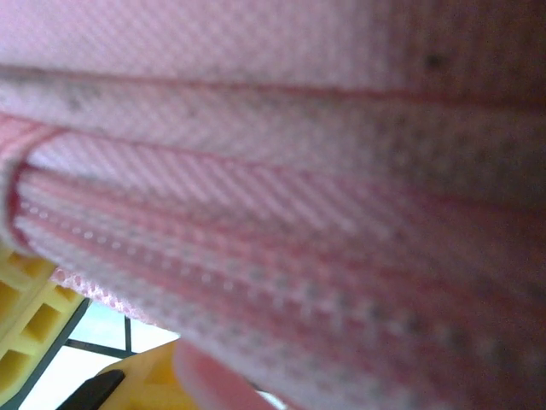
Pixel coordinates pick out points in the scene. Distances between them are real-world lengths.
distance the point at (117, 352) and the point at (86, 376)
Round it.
approximately 3 cm

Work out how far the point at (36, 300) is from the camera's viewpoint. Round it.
approximately 7 cm

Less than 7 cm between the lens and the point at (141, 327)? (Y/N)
N

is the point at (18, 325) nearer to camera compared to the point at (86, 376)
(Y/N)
Y

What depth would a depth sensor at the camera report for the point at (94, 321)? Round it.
approximately 15 cm

